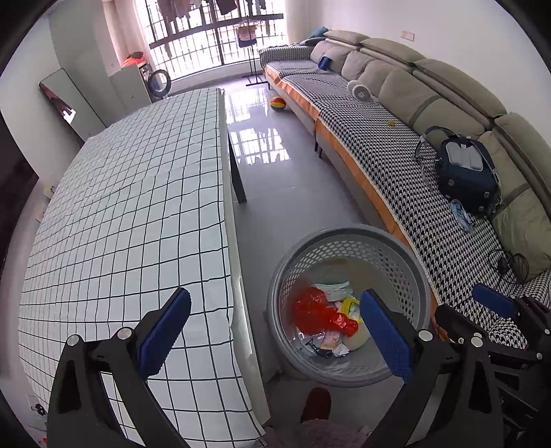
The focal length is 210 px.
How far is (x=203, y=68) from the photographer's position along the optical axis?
2735mm

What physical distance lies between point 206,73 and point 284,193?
302.1cm

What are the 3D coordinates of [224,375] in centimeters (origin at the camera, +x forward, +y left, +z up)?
(21.4, 6.4, -18.2)

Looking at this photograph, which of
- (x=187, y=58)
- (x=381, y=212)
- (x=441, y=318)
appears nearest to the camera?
(x=441, y=318)

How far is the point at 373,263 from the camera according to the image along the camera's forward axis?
1.295 ft

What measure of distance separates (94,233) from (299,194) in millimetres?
1182

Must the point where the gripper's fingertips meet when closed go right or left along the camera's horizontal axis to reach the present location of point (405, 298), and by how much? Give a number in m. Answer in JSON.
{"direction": "right", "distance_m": 0.238}

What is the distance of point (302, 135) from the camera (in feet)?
5.716

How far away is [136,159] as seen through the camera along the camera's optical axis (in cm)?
49.6

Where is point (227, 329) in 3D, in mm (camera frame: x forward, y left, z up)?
(247, 63, -128)

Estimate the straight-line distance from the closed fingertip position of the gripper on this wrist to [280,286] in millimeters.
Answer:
184

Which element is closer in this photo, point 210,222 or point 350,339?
point 210,222

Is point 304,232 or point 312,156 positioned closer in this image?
point 304,232

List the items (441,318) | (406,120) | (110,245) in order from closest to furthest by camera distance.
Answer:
(441,318) < (110,245) < (406,120)

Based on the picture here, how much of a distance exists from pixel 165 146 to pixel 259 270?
0.771m

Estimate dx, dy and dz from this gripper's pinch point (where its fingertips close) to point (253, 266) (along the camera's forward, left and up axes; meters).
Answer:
(0.973, 0.118, -0.154)

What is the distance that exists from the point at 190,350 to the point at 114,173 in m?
0.554

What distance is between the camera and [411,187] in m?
0.724

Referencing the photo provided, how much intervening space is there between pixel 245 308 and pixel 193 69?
4.048 meters

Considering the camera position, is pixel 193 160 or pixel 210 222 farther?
pixel 193 160

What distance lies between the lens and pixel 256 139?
5.777ft

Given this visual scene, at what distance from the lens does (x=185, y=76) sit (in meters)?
2.636

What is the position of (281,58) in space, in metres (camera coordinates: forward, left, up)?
(1.951, -0.068, 2.111)

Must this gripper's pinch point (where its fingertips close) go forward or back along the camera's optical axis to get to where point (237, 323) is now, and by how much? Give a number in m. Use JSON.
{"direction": "forward", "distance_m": 0.121}

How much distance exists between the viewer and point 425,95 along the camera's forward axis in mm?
861

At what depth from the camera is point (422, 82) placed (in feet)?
3.003

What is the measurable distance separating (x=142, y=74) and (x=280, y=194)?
1.975 m
